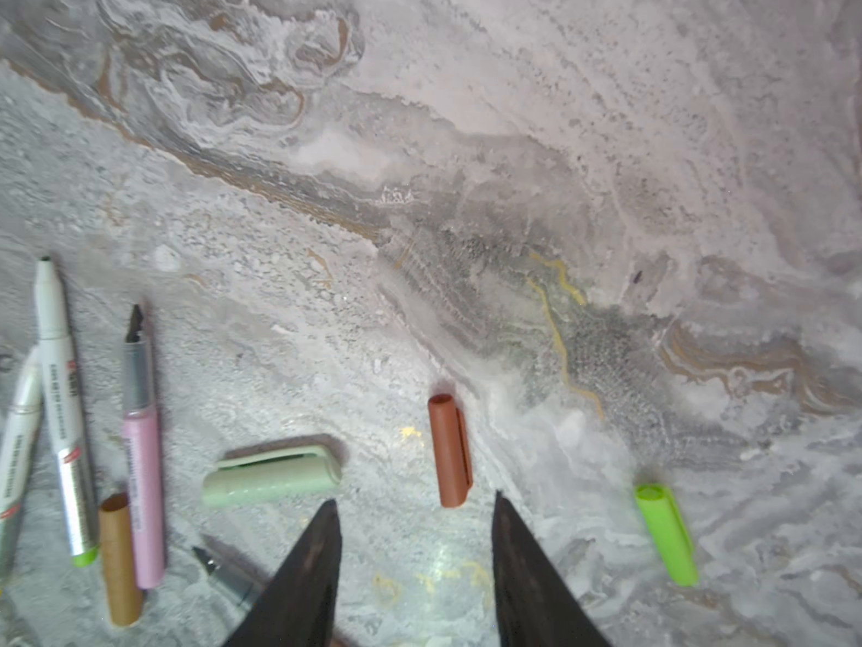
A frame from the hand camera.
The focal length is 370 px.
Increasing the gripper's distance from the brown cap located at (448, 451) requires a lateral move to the left.
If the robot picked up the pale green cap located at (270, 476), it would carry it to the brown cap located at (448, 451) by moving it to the right in the frame.
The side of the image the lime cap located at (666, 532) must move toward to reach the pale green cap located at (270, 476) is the left.
